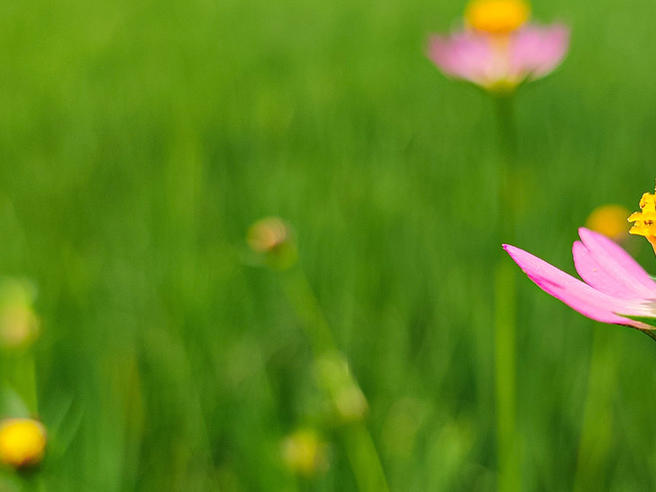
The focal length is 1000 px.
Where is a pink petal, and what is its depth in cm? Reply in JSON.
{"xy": [573, 290], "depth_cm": 6.6}
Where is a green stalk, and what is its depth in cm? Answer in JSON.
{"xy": [506, 339], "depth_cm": 13.3}
